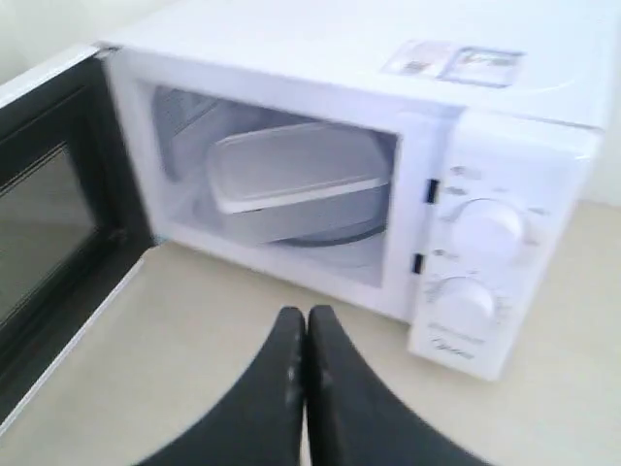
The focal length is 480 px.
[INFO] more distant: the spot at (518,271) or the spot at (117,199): spot at (117,199)
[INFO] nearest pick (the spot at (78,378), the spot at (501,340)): spot at (501,340)
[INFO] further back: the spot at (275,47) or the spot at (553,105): spot at (275,47)
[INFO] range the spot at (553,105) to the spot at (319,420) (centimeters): 29.7
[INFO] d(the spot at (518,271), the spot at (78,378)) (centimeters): 41.4
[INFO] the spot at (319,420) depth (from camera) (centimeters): 8.2
